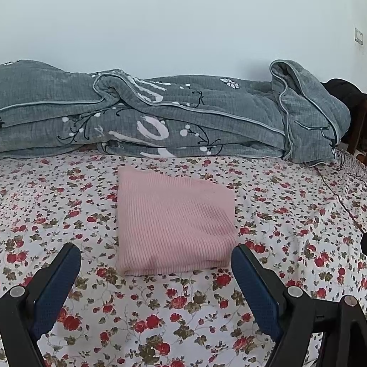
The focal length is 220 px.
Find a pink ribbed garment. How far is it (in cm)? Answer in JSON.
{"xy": [174, 222], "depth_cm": 34.4}
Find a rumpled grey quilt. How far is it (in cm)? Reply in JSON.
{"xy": [124, 115], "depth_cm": 60.8}
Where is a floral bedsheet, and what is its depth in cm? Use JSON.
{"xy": [17, 225], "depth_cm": 38.6}
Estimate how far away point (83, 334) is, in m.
0.238
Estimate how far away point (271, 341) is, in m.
0.230
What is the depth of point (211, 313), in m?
0.262
